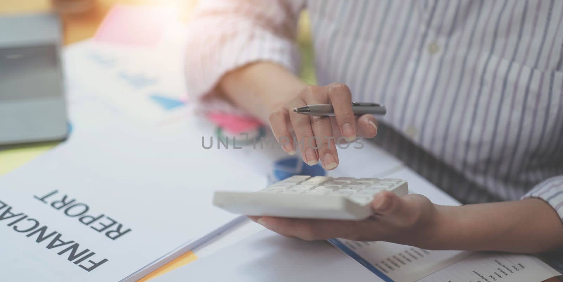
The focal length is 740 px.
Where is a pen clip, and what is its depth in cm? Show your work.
Location: (367, 104)
Edge pixels: (352, 103), (383, 105)
Size in pixels = √((383 − 352)² + (105 − 103)²) = 31 px
Physical size ≈ 3.8 cm
Distance = focal length × physical size / size in pixels = 740 × 3.8 / 31 = 90.7 cm
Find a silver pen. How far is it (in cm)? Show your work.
Location: (330, 111)
Edge pixels: (293, 110), (384, 108)
Size in pixels = √((384 − 293)² + (110 − 108)²) = 91 px
Physical size ≈ 10.7 cm
Distance = focal length × physical size / size in pixels = 740 × 10.7 / 91 = 87.0 cm
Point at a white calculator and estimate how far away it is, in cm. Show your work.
Location: (312, 197)
Edge pixels: (213, 202), (407, 190)
Size in pixels = √((407 − 213)² + (202 − 190)²) = 194 px
Physical size ≈ 18.7 cm
Distance = focal length × physical size / size in pixels = 740 × 18.7 / 194 = 71.3 cm
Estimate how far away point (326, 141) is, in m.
0.842
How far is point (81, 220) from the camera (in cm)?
87.9
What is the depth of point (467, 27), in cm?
101.4
